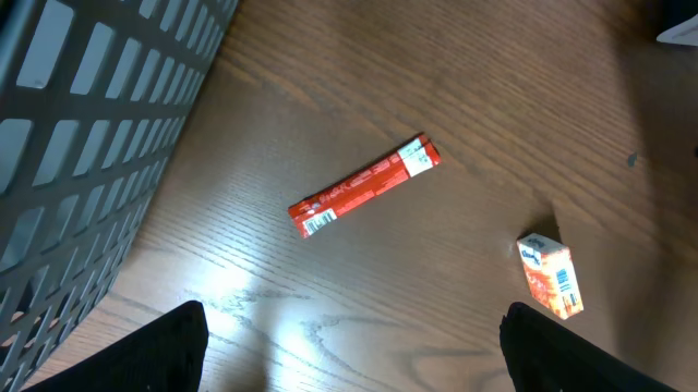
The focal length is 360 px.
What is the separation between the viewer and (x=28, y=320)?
0.170m

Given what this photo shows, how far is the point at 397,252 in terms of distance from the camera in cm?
37.7

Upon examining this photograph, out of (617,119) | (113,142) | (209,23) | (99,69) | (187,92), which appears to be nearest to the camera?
(99,69)

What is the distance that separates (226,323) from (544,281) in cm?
33.3

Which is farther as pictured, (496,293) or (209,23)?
(496,293)

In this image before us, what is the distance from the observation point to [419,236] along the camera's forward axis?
377mm

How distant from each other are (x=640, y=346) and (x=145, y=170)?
22.58 inches

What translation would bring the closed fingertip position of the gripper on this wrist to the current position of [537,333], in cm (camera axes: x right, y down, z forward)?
(4.2, -0.3, -1.8)

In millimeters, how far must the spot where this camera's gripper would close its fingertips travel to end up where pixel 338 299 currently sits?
295

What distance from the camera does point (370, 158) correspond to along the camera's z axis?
356mm

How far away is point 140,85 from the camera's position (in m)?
0.168

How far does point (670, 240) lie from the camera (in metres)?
0.410

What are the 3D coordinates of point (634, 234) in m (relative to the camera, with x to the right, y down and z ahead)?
(0.326, 0.044, 0.404)

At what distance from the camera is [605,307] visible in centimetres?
41.8

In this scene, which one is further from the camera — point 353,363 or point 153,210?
point 353,363

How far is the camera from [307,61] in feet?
1.091

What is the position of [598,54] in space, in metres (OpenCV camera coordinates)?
(0.254, -0.146, 0.361)

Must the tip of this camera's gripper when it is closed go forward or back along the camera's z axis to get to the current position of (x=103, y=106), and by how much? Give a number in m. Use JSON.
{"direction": "forward", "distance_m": 0.048}

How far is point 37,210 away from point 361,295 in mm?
298

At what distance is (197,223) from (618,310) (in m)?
0.491

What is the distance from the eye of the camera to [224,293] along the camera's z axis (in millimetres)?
365

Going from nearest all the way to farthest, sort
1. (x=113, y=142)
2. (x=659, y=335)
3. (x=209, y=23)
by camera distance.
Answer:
1. (x=113, y=142)
2. (x=209, y=23)
3. (x=659, y=335)

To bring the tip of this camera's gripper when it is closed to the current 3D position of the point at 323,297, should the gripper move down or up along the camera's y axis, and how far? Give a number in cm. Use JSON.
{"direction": "down", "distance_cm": 7.5}

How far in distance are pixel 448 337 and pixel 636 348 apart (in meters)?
0.245

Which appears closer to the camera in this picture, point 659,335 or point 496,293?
point 496,293

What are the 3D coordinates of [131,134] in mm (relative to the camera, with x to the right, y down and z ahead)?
(-116, -33, 185)

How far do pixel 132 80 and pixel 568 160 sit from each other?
39.9cm
